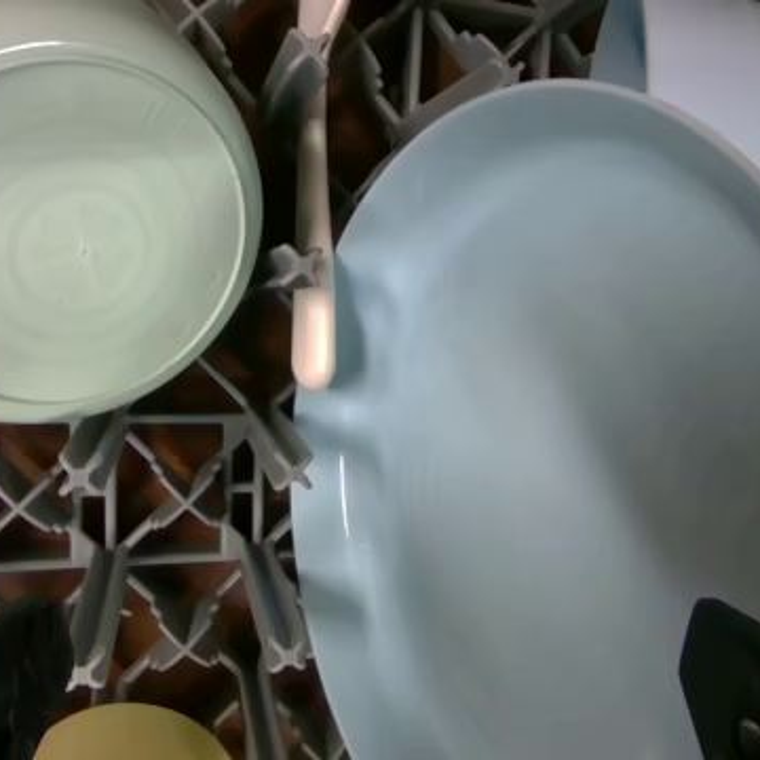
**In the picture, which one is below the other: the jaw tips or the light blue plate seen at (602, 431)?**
The jaw tips.

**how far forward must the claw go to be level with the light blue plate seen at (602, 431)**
6.6 centimeters.

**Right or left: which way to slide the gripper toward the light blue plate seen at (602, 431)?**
Right.

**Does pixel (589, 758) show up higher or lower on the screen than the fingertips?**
Lower.

